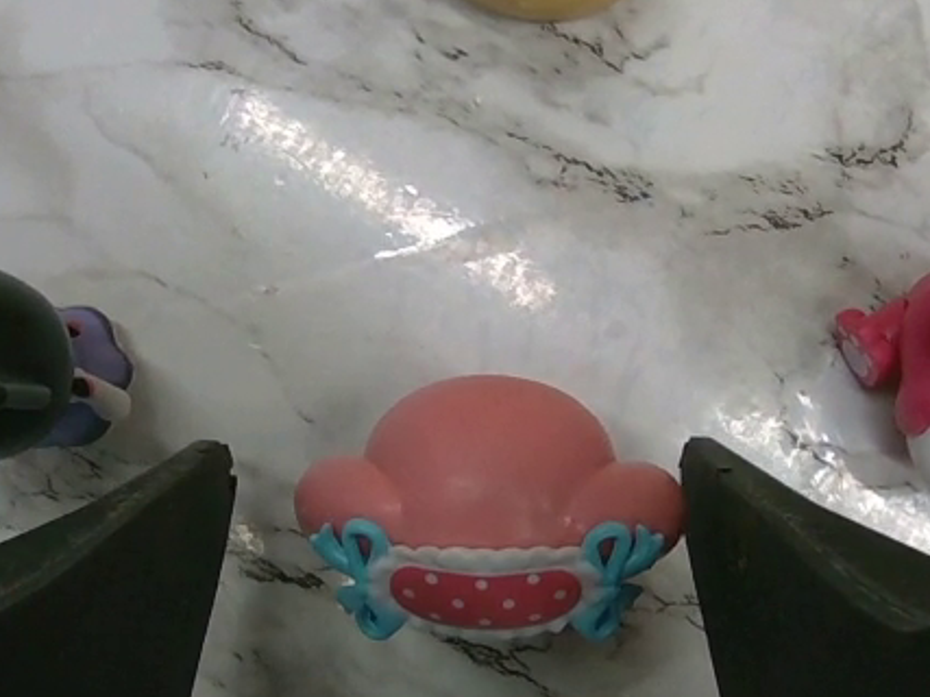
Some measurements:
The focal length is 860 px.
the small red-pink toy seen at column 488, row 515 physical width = 0.04 meters
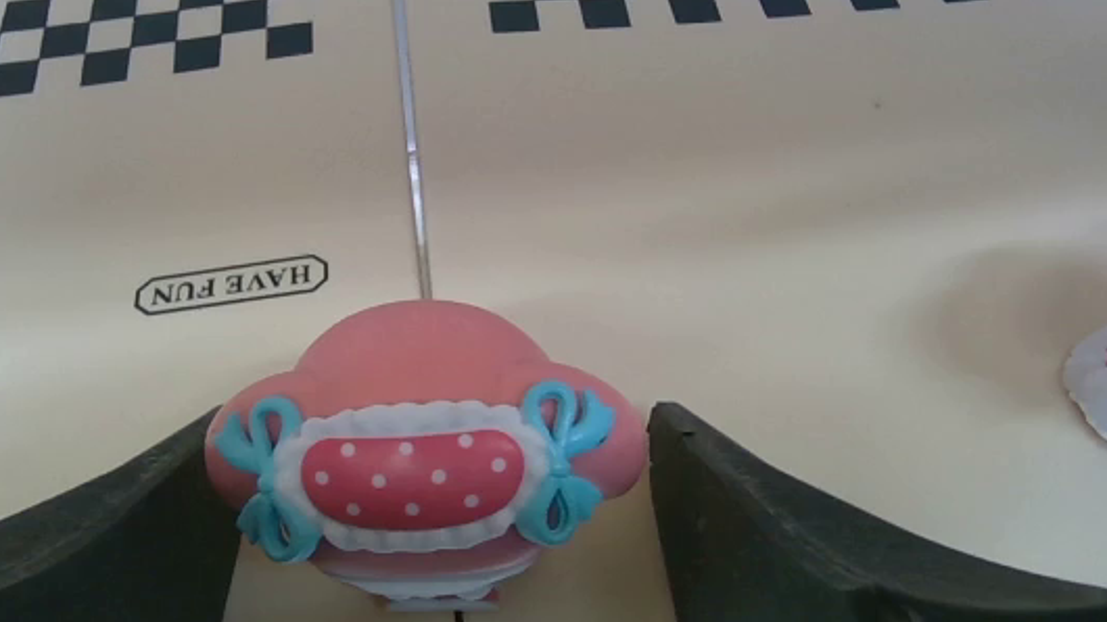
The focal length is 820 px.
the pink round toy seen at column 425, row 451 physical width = 0.04 meters
